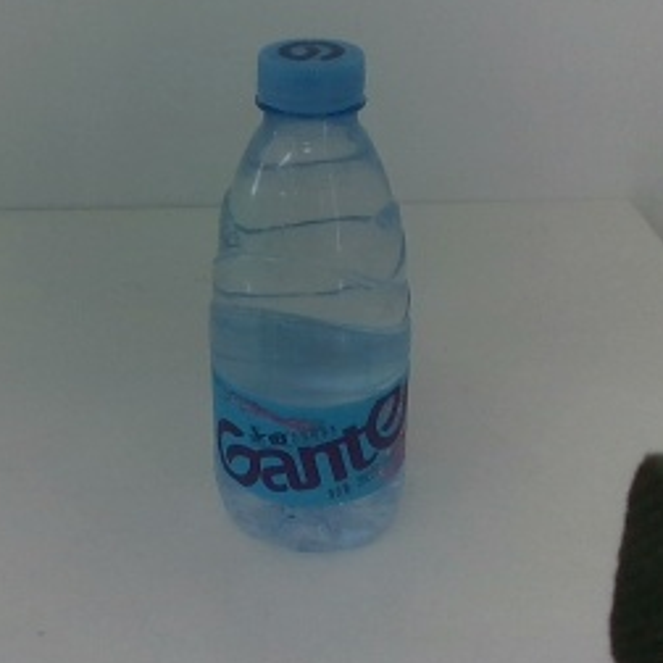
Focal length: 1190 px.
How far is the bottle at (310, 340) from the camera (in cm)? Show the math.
Physical span ≈ 16.3 cm
Edge pixels: (310, 40), (310, 548)
Span in the image = 548 - 40 = 508 px
Depth = focal length * physical span / span in the image = 1190 * 16.3 / 508 = 38.2 cm
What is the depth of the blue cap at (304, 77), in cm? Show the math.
Physical span ≈ 3.0 cm
Edge pixels: (259, 77), (364, 77)
Span in the image = 364 - 259 = 105 px
Depth = focal length * physical span / span in the image = 1190 * 3.0 / 105 = 34.0 cm
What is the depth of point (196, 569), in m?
0.388
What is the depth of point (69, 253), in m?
0.613
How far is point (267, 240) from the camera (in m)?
0.355
